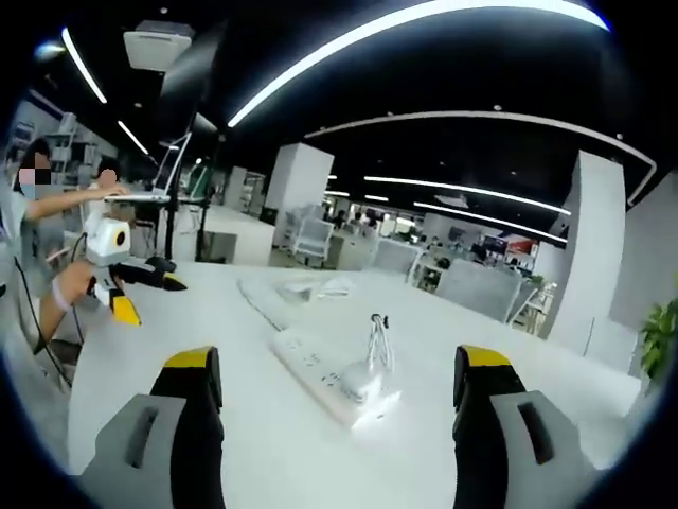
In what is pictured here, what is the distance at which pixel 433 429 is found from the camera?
204 mm

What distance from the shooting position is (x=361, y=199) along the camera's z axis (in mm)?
5136

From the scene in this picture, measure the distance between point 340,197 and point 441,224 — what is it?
243.1 centimetres

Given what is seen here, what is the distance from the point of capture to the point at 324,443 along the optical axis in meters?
0.18

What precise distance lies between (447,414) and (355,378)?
165 millimetres

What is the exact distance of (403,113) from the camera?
103.15 inches

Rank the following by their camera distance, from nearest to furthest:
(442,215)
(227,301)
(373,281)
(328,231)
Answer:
1. (227,301)
2. (373,281)
3. (328,231)
4. (442,215)

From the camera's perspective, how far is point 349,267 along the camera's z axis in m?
3.15

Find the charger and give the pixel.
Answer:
(366, 383)

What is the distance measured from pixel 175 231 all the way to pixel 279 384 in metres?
1.93

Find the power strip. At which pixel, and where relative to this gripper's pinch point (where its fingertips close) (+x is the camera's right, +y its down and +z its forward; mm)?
(309,366), offset (-48, 95, 147)

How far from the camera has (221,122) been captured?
365.0cm

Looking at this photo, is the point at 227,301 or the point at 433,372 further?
the point at 227,301

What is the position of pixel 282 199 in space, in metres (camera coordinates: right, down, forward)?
(-1.186, -1.176, 4.641)

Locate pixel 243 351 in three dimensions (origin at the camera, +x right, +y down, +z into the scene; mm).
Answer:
(-144, 148, 298)

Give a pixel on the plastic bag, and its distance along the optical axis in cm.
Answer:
[307, 286], 58.2 cm

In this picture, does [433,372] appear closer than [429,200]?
Yes

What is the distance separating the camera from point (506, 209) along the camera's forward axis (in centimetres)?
345.1

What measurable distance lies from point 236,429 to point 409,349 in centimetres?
36.9

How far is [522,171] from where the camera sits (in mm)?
2464
